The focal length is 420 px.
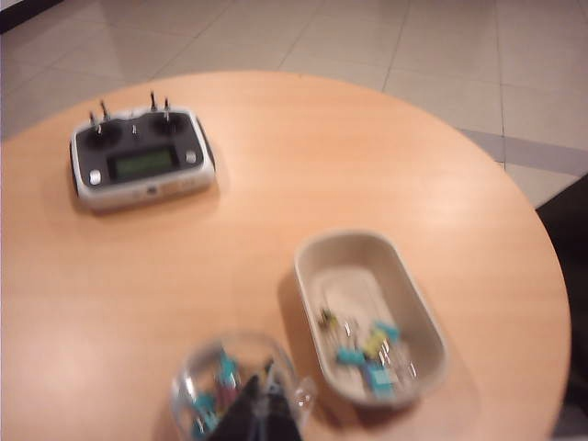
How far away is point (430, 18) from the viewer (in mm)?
2902

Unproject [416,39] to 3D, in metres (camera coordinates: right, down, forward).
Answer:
(0.733, -1.159, 2.673)

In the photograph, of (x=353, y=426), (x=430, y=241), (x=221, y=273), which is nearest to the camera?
(x=353, y=426)

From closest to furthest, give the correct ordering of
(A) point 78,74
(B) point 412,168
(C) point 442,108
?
(B) point 412,168, (C) point 442,108, (A) point 78,74

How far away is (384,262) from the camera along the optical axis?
456 mm

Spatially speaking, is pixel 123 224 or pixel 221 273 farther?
pixel 123 224

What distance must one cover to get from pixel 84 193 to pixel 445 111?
77.83 inches

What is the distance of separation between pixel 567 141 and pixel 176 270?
2103mm

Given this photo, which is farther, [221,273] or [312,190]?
[312,190]

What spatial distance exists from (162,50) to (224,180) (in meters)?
2.276

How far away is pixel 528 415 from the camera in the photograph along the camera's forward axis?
0.381 metres

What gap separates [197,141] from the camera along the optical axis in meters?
0.573

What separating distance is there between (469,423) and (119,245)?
16.64 inches

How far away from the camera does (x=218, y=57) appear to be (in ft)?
8.116

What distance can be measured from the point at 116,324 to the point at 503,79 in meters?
2.507

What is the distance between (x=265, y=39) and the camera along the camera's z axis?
2.633 m

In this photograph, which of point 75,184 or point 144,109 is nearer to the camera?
point 75,184

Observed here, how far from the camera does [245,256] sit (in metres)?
0.500

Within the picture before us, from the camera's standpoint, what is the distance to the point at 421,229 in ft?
1.751

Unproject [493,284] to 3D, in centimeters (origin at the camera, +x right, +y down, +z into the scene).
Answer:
(21.9, 7.2, 47.8)

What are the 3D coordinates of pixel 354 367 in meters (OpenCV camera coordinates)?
(0.050, 0.139, 0.399)

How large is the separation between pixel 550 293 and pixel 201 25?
2836 millimetres

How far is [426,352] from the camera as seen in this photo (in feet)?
1.273
